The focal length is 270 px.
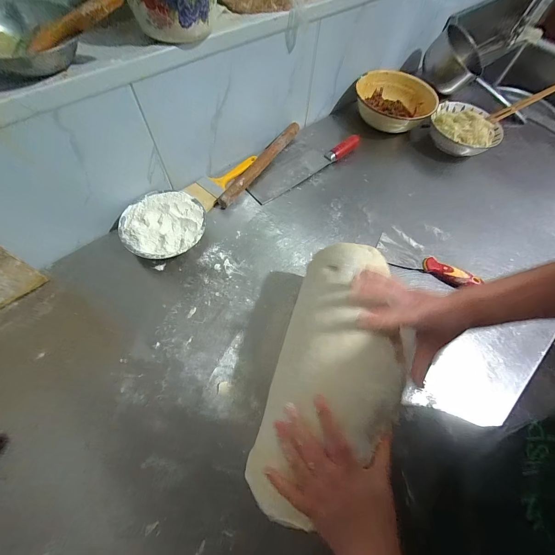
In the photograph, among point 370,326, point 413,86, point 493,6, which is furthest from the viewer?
point 493,6

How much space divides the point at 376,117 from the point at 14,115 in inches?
27.09

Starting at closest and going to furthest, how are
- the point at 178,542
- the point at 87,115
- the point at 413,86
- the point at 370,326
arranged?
the point at 370,326
the point at 178,542
the point at 87,115
the point at 413,86

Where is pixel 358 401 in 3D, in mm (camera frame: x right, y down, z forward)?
(87, 133, 285)

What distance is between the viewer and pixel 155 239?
480 mm

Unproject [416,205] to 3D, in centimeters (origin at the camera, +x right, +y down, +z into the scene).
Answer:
(32.4, -16.8, 61.8)

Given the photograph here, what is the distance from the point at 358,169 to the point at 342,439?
1.891ft

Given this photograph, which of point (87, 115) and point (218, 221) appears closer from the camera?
point (87, 115)

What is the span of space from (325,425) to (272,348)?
7.11 inches

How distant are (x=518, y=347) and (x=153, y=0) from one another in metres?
0.763

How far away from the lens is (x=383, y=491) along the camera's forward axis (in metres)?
0.257

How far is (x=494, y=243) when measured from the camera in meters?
0.580

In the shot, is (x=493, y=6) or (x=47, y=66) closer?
(x=47, y=66)

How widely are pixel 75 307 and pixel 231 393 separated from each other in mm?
310

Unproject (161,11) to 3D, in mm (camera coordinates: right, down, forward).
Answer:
(-150, -343, 342)

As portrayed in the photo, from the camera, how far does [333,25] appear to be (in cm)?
54.0

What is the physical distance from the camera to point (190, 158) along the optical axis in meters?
0.534

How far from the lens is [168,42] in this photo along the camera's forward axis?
38.6 cm

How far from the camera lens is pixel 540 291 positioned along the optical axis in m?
0.300

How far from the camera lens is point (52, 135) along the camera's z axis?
0.372 meters

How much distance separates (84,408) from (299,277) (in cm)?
39.4

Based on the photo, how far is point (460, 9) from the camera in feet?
2.659

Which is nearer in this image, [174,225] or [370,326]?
[370,326]
